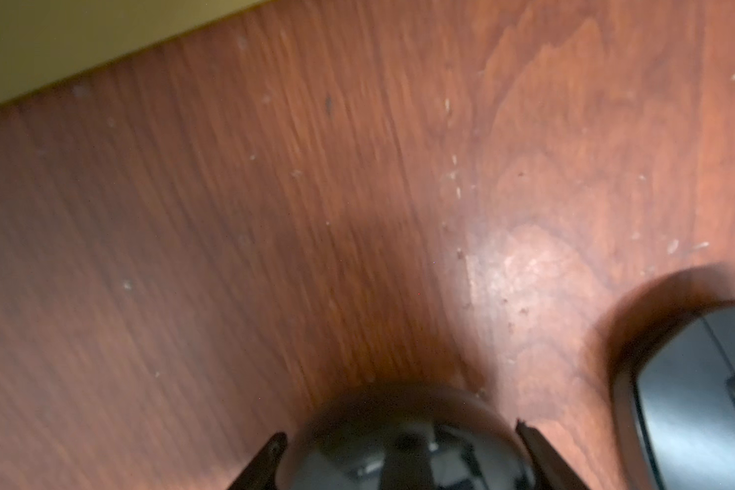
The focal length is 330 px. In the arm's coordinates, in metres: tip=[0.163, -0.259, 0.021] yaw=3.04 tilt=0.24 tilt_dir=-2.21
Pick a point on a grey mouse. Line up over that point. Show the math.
Grey mouse: at (728, 417)
Spot straight below the gripper: (403, 418)
Error right in the picture ≈ 0.085 m
Error up in the picture ≈ 0.010 m
Picture right, in the arm's axes = (cos(yaw), sin(yaw)) = (cos(3.04), sin(3.04)) = (-0.995, 0.101)
Picture up, in the arm's axes = (-sin(yaw), cos(yaw)) = (-0.101, -0.995)
Move = error right · picture right + error up · picture up = 0.085 · (-0.995, 0.101) + 0.010 · (-0.101, -0.995) = (-0.086, -0.001) m
New position = tip + move = (0.163, -0.259) + (-0.086, -0.001) = (0.077, -0.260) m
Length of the move = √((-0.086)² + (-0.001)²) = 0.086 m
Lined up already (within 0.02 m)? 0.086 ≥ 0.02, so no
